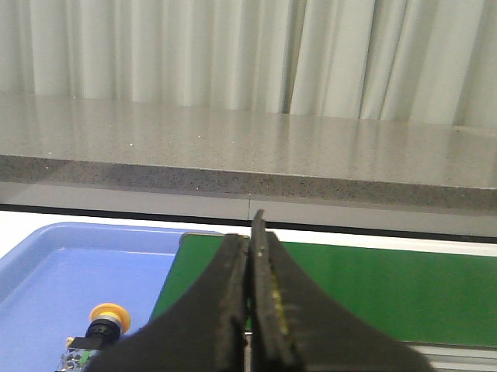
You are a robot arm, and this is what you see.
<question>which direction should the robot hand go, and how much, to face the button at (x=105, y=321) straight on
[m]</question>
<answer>Left by 0.127 m / down by 0.179 m</answer>
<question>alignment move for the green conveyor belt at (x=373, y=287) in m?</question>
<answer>Right by 0.119 m / down by 0.157 m</answer>
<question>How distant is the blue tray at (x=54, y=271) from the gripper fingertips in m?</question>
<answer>~0.422 m</answer>
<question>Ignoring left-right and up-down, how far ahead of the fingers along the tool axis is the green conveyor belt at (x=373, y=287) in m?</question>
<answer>~0.200 m</answer>
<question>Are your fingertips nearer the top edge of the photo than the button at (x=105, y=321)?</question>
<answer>Yes</answer>
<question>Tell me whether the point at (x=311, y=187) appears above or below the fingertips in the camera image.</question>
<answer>Above</answer>
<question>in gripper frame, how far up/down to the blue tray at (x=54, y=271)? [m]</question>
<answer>Down by 0.202 m</answer>
